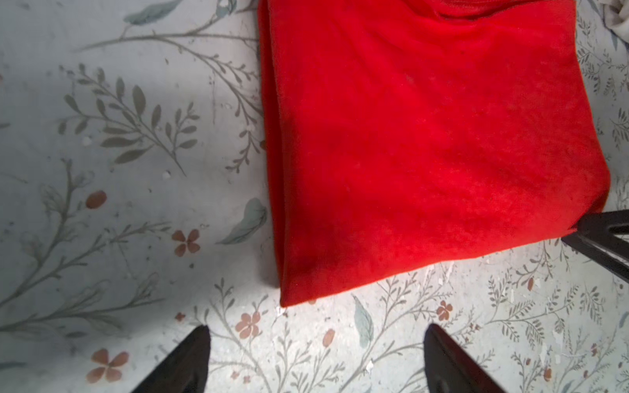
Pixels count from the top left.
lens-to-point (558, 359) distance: 24.2 centimetres
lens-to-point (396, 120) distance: 14.8 centimetres
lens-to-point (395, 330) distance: 17.0 centimetres
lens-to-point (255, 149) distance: 13.5 centimetres
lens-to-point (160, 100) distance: 11.8 centimetres
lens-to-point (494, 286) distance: 20.8 centimetres
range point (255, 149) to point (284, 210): 3.3 centimetres
